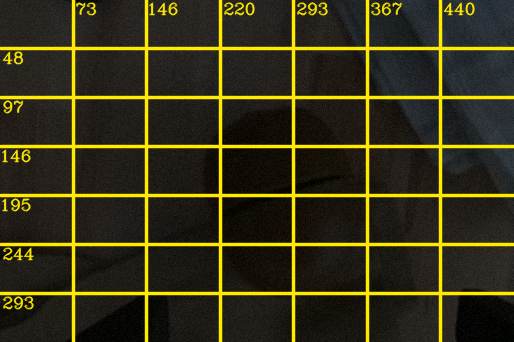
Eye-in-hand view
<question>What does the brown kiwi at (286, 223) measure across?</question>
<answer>approx. 1.9 in</answer>
